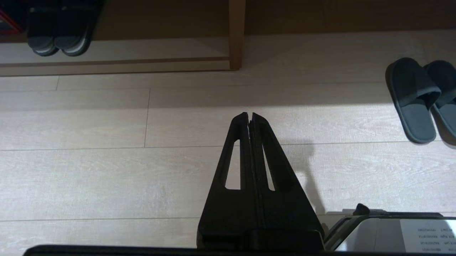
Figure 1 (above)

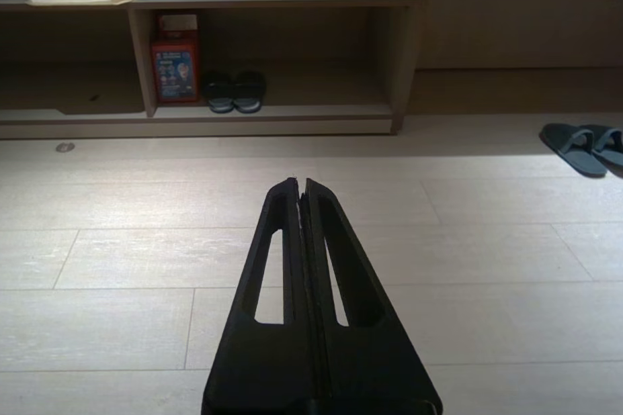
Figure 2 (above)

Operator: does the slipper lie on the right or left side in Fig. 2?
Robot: right
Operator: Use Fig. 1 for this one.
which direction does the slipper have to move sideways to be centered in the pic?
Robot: left
